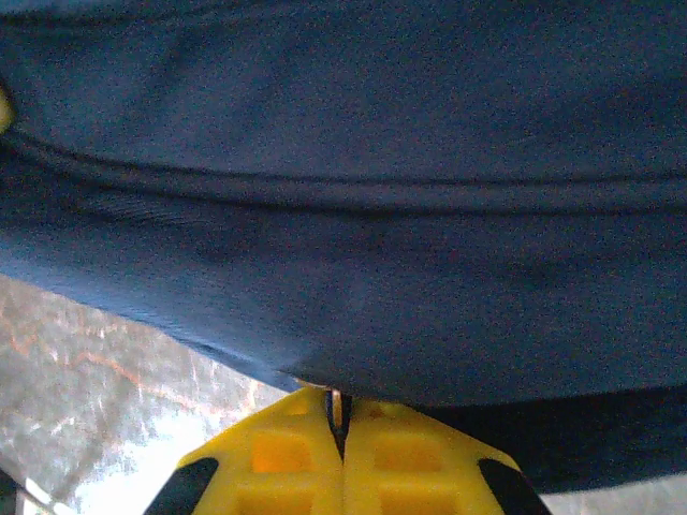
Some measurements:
### Next: the point at (111, 140) or the point at (469, 276), which is closer to the camera?
point at (469, 276)

### Next: the point at (135, 264) or the point at (297, 460), which is closer to the camera?
point at (297, 460)

### Using depth, how far is the point at (469, 276) from the point at (135, 264) in centimeters?
7.1

### What's the distance from my viewpoint to the point at (221, 313) in centimeters?
8.9

### So how far away from us is the point at (449, 235) in this picture in centimeters?
8.3

### Where along the depth axis is the point at (422, 467), counting from the camera in centimeters?
7.1

